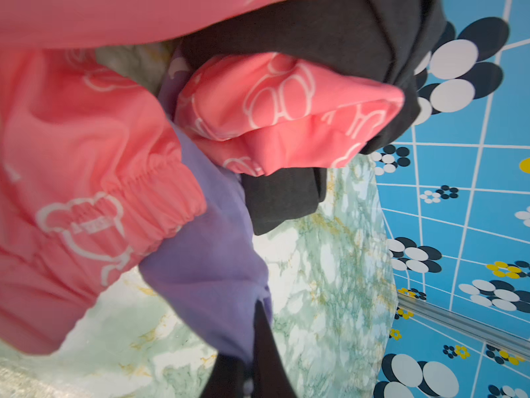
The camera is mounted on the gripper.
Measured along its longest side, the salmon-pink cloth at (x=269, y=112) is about 12 centimeters.
